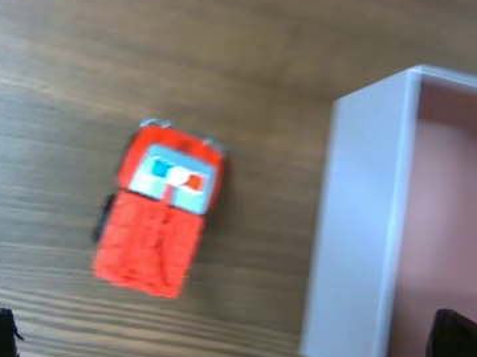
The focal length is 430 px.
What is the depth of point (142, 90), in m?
0.294
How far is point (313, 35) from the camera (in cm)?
32.3
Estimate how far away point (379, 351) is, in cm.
23.7
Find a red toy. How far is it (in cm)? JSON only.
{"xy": [149, 229], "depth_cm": 22.3}
